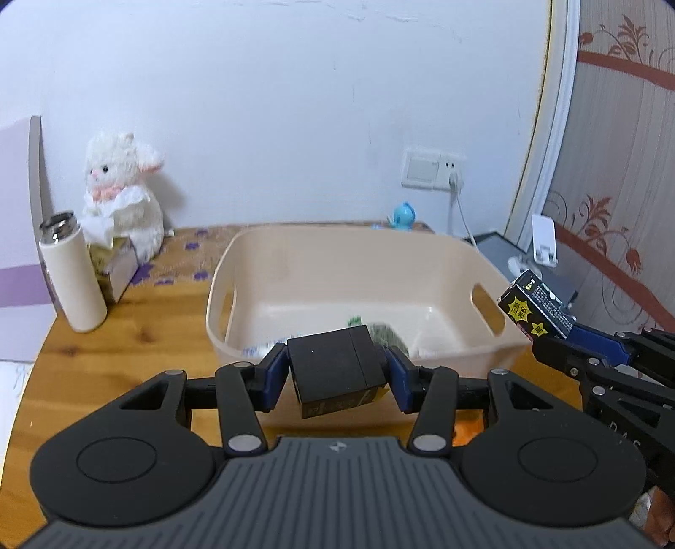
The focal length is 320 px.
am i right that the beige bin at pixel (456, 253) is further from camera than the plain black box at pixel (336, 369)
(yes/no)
Yes.
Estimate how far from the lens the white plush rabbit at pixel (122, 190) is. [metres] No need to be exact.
I'd say 0.41 m.
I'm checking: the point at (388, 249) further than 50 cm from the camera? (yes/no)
No.
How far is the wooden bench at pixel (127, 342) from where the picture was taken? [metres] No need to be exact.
That's 0.33 m.
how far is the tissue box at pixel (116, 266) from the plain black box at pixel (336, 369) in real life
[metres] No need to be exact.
roughly 0.42 m
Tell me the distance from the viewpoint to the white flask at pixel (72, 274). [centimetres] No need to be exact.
It's roughly 28 cm from the lens.
